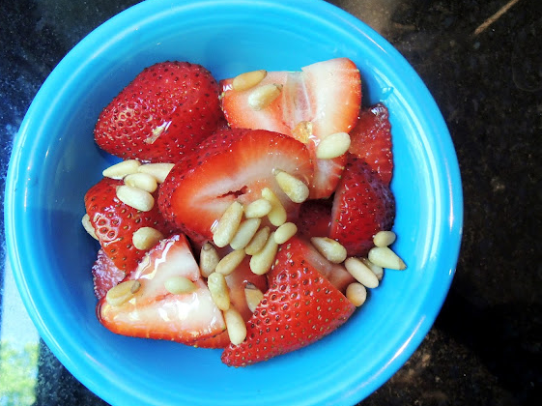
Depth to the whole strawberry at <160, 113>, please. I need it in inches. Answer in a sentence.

The distance from the camera to the whole strawberry at <160, 113> is 9.0 inches.

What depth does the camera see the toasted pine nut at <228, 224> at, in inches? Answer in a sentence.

Seen from the camera, the toasted pine nut at <228, 224> lies at a depth of 8.6 inches.

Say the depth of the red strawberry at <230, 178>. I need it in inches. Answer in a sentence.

The red strawberry at <230, 178> is at a depth of 8.6 inches.

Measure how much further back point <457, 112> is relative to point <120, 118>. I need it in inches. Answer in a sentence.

Relative to the camera, point <457, 112> is deeper than point <120, 118> by 1.6 inches.

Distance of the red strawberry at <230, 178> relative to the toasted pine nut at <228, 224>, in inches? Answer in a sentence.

The real-world distance between the toasted pine nut at <228, 224> and the red strawberry at <230, 178> is approximately 0.5 inches.

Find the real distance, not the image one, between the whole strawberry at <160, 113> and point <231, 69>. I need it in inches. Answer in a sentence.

From the whole strawberry at <160, 113> to point <231, 69> it is 1.1 inches.

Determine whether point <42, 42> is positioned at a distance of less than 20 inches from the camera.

Yes

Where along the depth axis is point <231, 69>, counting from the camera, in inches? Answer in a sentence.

From where the picture was taken, point <231, 69> is about 9.7 inches away.

